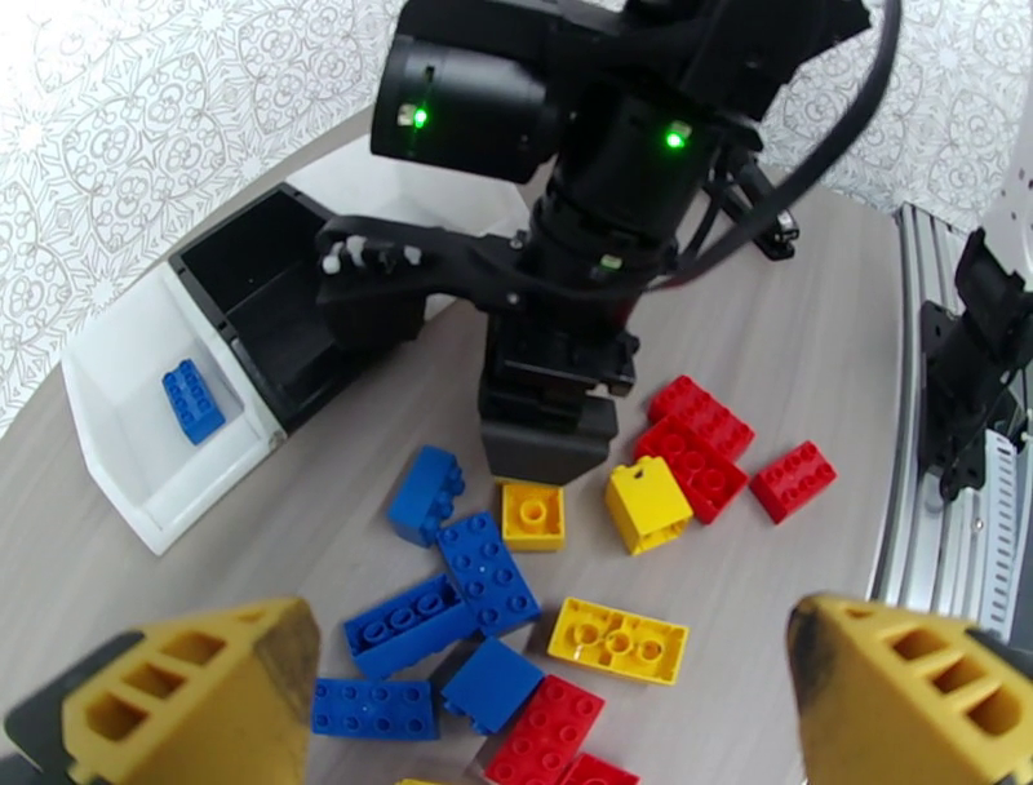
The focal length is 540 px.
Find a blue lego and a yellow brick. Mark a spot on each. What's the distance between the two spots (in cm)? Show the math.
Blue lego: at (199, 415), depth ≈ 31.2 cm
Yellow brick: at (651, 513), depth ≈ 26.8 cm
Gap across the image ≈ 29.6 cm
Depth gap = 31.2 − 26.8 = 4.4 cm
Straight-line distance = √(gap across the image² + depth gap²) = √(29.6² + 4.4²) = 29.9 cm
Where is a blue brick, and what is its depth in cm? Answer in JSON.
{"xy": [492, 586], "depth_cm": 25.5}
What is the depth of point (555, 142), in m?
0.161
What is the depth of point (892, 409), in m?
0.344
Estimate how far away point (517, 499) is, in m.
0.289
